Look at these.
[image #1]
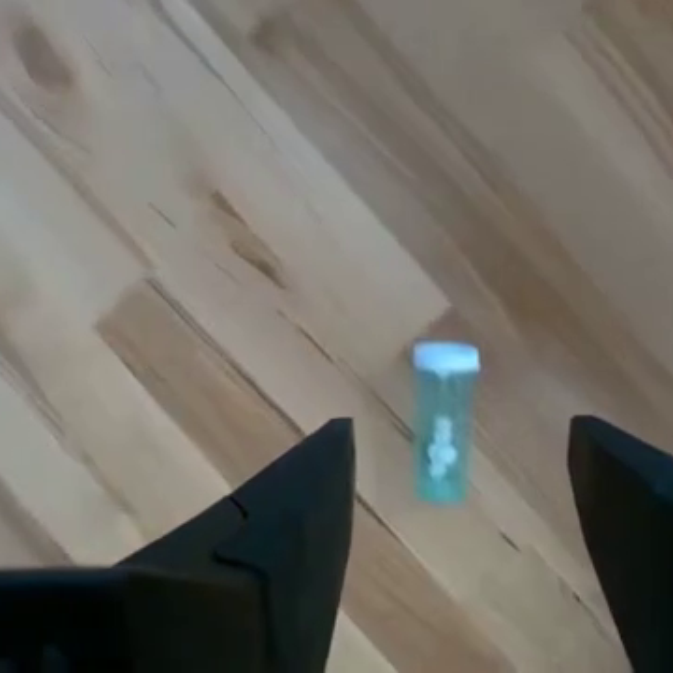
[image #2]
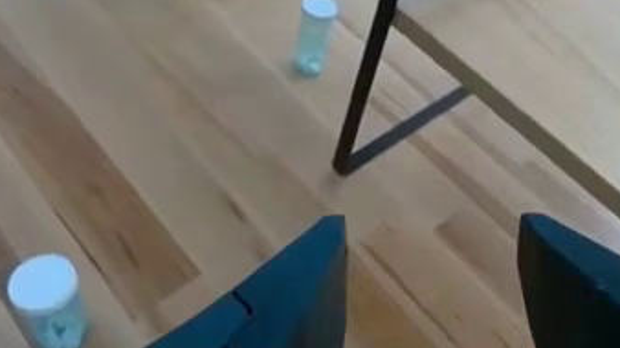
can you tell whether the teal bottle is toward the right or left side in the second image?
left
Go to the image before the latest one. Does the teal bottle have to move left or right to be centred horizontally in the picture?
left
